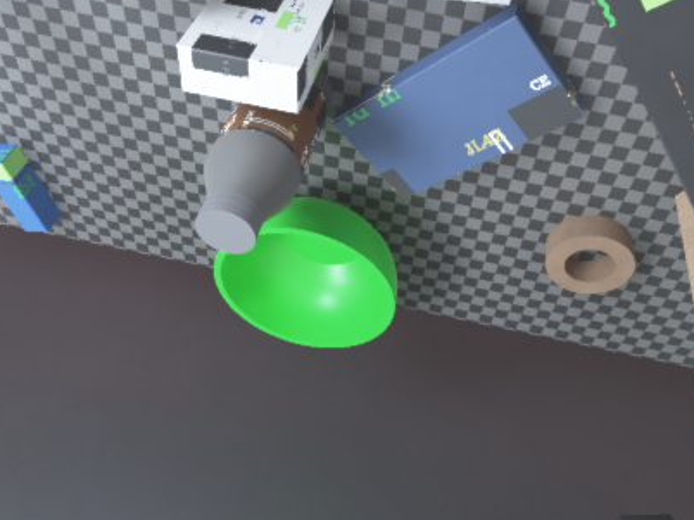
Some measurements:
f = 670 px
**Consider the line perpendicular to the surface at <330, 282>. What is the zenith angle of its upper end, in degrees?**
Approx. 43°.

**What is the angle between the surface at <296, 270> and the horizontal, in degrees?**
Approx. 42°.

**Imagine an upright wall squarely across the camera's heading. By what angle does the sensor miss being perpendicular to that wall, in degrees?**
Approx. 50°.

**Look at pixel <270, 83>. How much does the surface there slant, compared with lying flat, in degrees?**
Approx. 0°.

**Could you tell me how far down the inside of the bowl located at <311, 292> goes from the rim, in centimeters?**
Approx. 5.3 cm.

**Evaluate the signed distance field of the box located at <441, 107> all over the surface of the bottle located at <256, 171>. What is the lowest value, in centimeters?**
Approx. 0.4 cm.

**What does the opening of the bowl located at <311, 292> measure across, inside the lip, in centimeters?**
Approx. 11.4 cm.

